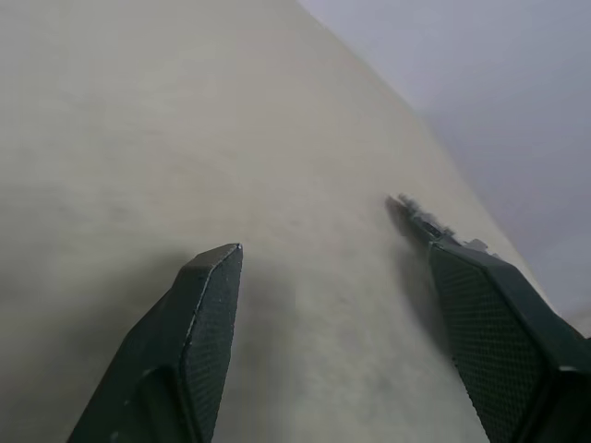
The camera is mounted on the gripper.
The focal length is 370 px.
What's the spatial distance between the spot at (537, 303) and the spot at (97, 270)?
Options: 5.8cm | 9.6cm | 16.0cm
9.6cm
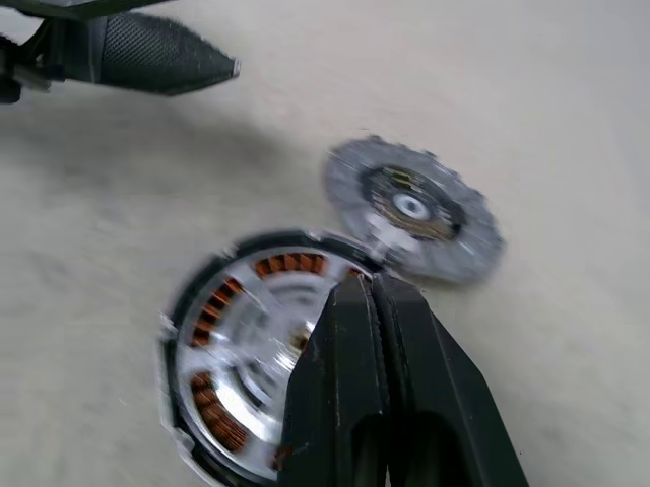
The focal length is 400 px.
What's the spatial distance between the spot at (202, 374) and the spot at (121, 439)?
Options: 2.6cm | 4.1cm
4.1cm
